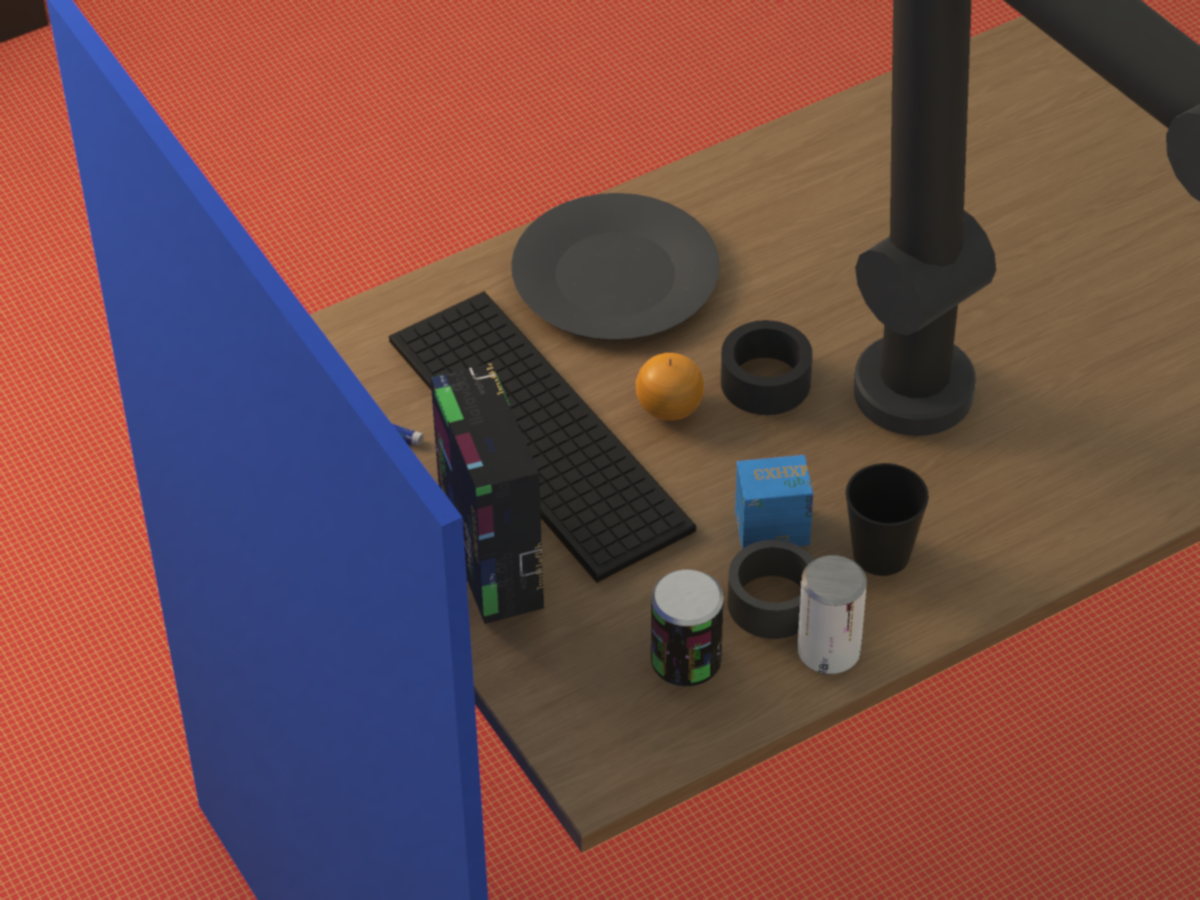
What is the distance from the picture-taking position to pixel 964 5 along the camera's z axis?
297.1cm

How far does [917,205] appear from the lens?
314.0 centimetres

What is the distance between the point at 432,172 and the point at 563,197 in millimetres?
221

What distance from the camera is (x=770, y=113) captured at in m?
4.95

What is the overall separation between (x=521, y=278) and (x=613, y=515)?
381 mm

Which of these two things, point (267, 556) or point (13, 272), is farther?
point (13, 272)

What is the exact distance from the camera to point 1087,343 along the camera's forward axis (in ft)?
11.31

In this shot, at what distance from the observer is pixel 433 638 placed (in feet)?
8.81

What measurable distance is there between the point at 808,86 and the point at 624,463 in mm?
1823

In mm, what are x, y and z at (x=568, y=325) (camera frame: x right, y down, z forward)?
(-36, -143, 3452)

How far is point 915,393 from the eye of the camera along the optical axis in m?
3.34

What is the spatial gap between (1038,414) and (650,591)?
507 mm

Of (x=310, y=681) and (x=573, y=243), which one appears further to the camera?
(x=573, y=243)

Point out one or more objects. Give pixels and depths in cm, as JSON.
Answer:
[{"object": "can", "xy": [686, 628], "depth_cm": 304.5}, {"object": "box", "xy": [490, 491], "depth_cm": 302.9}]

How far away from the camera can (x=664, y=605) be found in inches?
120.25

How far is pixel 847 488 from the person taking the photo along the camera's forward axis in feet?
10.41

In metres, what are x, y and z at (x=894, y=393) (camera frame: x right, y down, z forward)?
(0.329, -0.063, 3.351)

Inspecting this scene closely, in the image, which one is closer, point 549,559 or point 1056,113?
point 549,559
